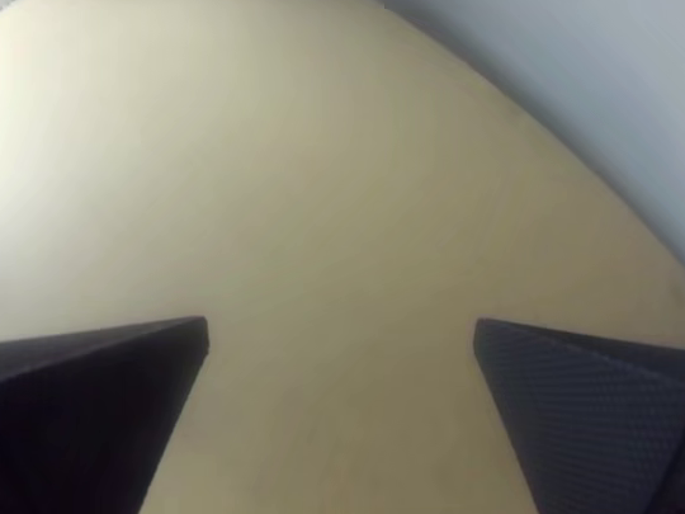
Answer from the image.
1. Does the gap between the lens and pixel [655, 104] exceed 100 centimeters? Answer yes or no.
No.
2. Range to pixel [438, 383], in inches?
12.9 inches.
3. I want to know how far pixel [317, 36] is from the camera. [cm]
44.5 centimeters.
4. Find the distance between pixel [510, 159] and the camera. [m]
0.424 meters.
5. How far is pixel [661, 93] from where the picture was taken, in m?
0.396 meters.
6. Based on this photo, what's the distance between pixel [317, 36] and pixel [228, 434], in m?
0.411 meters.
